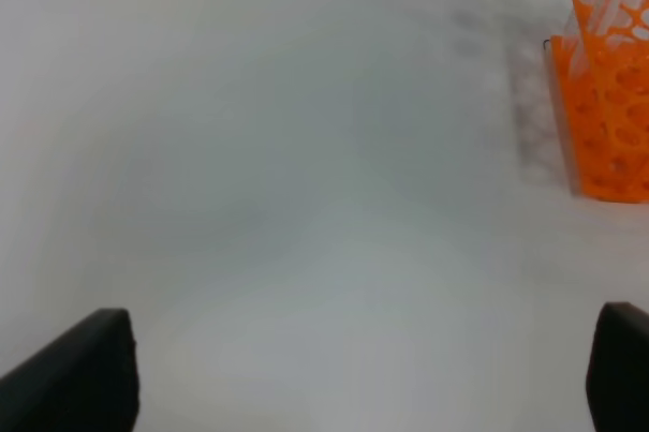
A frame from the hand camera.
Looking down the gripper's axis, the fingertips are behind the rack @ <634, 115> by 12.6 in.
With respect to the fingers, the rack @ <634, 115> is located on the right.
